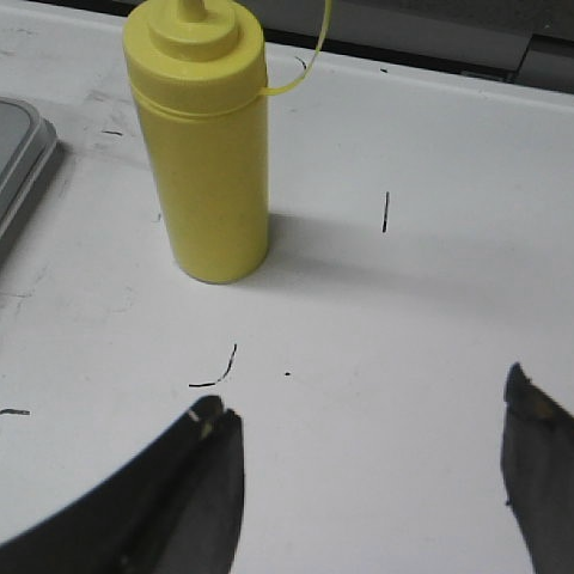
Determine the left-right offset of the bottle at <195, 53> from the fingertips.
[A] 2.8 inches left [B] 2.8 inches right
A

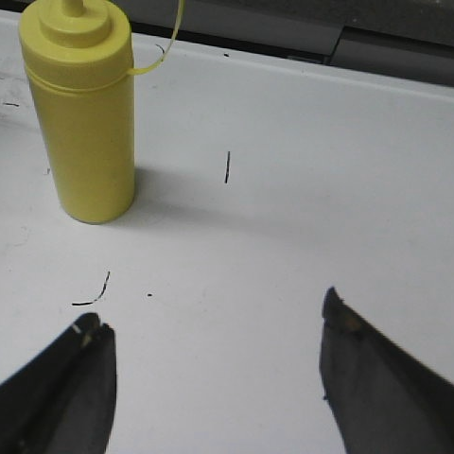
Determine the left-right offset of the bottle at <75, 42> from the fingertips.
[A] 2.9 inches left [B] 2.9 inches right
A

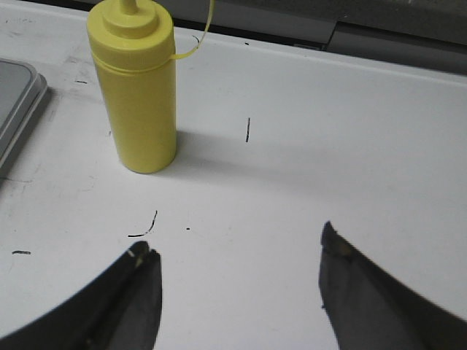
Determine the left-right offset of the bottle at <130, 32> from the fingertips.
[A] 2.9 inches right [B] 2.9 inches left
B

